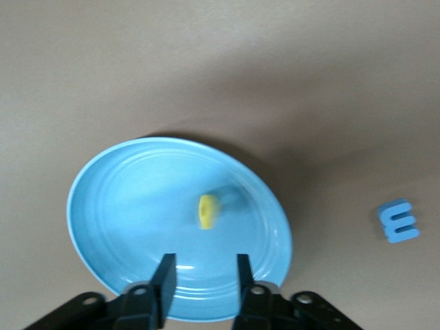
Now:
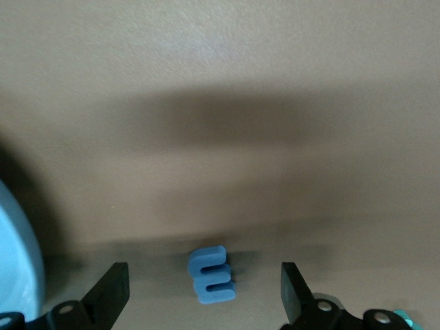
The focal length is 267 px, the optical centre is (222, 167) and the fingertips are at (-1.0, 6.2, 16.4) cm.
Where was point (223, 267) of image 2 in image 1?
[408, 213]
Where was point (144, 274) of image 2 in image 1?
[347, 228]
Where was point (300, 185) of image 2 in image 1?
out of view
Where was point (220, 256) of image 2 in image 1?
[404, 205]
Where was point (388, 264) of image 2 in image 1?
out of view
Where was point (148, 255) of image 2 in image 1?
[350, 213]
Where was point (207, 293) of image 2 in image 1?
[396, 234]
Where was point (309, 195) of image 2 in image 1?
out of view
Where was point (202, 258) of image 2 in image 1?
[390, 209]
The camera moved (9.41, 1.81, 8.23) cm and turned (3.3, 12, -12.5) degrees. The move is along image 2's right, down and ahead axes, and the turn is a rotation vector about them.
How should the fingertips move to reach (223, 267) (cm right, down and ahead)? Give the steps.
In image 1: (408, 213)
Lens distortion: small
Without the rotation = (408, 213) rotated by (-3.3, -12, 12.5) degrees = (323, 253)
Shift in x = 323 - 223 = 100 px
Pixels from centre = 323 - 222 = 101 px
Depth = (focal length * move right - pixels from centre * move ahead) / shift = (267 * 9.41 - 101 * 8.23) / 100 = (2512.47 - 831.23) / 100 = 1681.24 / 100 = 16.8 cm
Right of the camera = (x - centre x) * depth / focal length = (223 - 222) * 16.8 / 267 = 0.1 cm
Down from the camera = (y - centre y) * depth / focal length = (267 - 167) * 16.8 / 267 = 6.3 cm
Offset = (right, down, depth) - fingertips = (0.1, 6.3, 16.8) - (-1.0, 6.2, 16.4) = (1.1, 0.1, 0.4) cm
Between the fingers? yes
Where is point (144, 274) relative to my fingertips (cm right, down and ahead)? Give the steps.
In image 1: (347, 228)
Lens distortion: small
Without the rotation = (347, 228) rotated by (-3.3, -12, 12.5) degrees = (269, 258)
Shift in x = 269 - 144 = 125 px
Pixels from centre = 269 - 222 = 47 px
Depth = (focal length * move right - pixels from centre * move ahead) / shift = (267 * 9.41 - 47 * 8.23) / 125 = (2512.47 - 386.81) / 125 = 2125.66 / 125 = 17.0 cm
Right of the camera = (x - centre x) * depth / focal length = (144 - 222) * 17.0 / 267 = -5.0 cm
Down from the camera = (y - centre y) * depth / focal length = (274 - 167) * 17.0 / 267 = 6.8 cm
Offset = (right, down, depth) - fingertips = (-5.0, 6.8, 17.0) - (-1.0, 6.2, 16.4) = (-4.0, 0.6, 0.6) cm
Between the fingers? maybe
